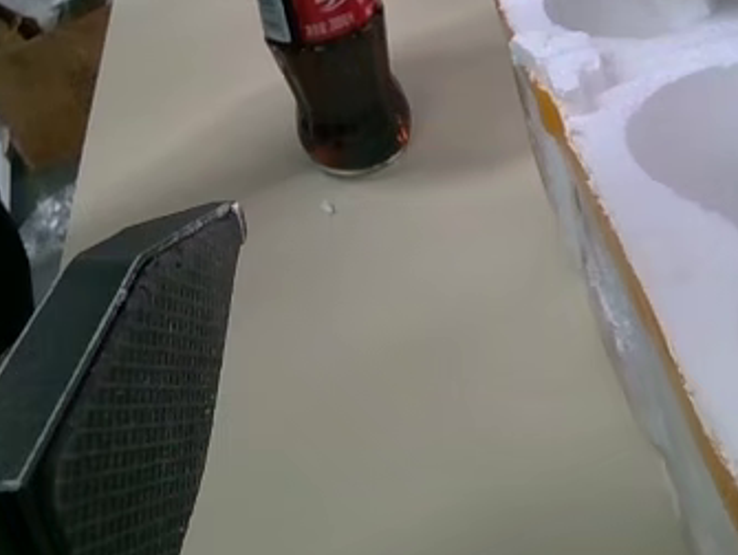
When you look at this picture and think about how far things are from the camera, which would you say is nearer, the spot at pixel column 223, row 131 or the spot at pixel column 166, row 404?

spot at pixel column 166, row 404

Tell which is farther away: the spot at pixel column 76, row 428 or the spot at pixel column 435, row 172.

spot at pixel column 435, row 172

Which of the spot at pixel column 76, row 285 or the spot at pixel column 600, row 64 is the shorter distance from the camera?

spot at pixel column 76, row 285

the depth at the spot at pixel column 342, row 78 in centimetres? Leave out the unit.

38.4

In three-dimensional space, how far apart are the spot at pixel column 166, row 404 and the spot at pixel column 342, row 78 in centimetres? Leave out the unit.

32.2

